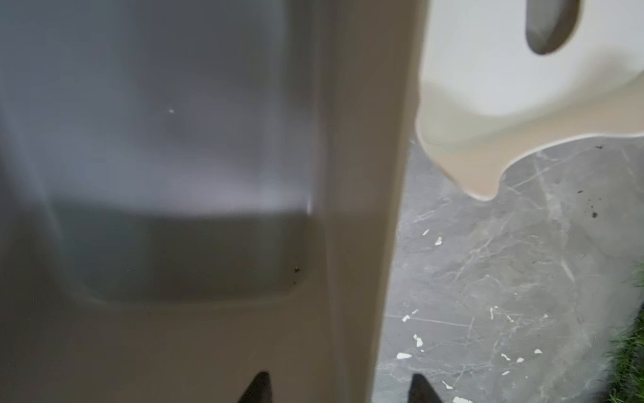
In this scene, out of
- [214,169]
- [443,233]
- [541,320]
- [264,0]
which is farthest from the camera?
[541,320]

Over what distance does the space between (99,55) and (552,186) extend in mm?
201

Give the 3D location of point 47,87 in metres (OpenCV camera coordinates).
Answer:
(-0.097, -0.038, 0.118)

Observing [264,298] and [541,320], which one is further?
[541,320]

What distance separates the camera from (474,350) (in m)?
0.20

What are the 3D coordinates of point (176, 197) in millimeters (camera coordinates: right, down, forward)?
(-62, -1, 139)

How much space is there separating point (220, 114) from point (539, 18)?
130 mm

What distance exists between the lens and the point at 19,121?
0.12m

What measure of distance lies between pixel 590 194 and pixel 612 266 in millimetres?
57

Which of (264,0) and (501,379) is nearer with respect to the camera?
(264,0)

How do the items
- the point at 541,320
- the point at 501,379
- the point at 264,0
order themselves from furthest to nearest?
the point at 501,379
the point at 541,320
the point at 264,0

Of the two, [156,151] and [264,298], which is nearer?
[156,151]

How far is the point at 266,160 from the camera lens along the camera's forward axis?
0.445ft

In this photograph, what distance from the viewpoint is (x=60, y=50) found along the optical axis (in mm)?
114

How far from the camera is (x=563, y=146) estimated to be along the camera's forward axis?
5.76 inches

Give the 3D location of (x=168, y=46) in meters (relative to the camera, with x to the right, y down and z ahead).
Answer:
(-0.054, -0.051, 0.116)

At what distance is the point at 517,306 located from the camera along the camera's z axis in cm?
18.6

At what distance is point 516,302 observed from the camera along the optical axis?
18.5 centimetres

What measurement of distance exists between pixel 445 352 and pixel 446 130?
0.14 m

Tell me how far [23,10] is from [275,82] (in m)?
0.08

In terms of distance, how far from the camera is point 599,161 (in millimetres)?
151

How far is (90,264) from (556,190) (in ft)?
0.74

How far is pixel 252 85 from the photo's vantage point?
0.406 feet
